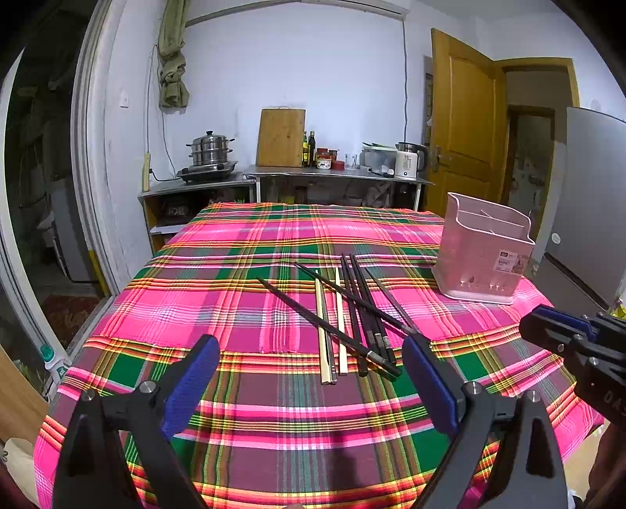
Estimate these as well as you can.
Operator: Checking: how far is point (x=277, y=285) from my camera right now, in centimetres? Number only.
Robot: 33.2
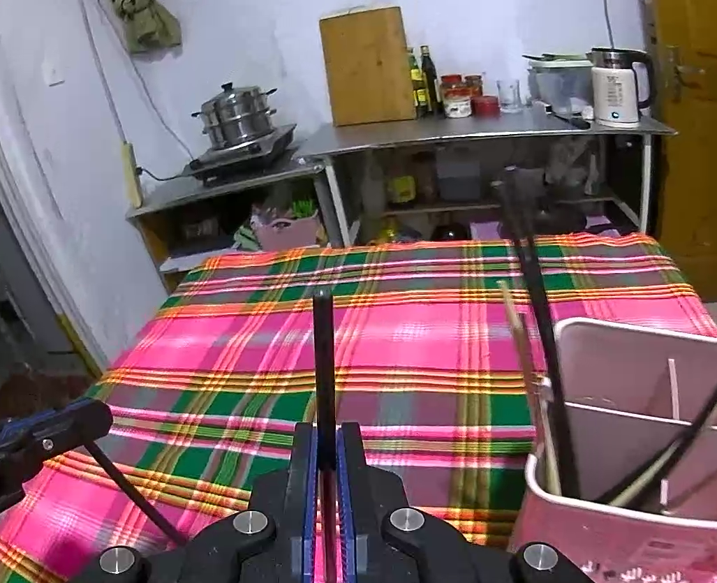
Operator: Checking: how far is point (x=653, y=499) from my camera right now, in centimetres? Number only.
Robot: 15.7
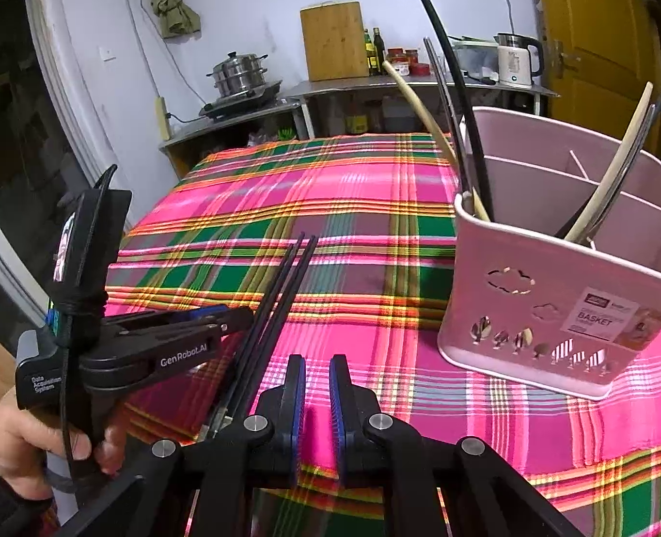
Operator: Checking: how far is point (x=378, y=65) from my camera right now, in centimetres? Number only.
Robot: 122.4
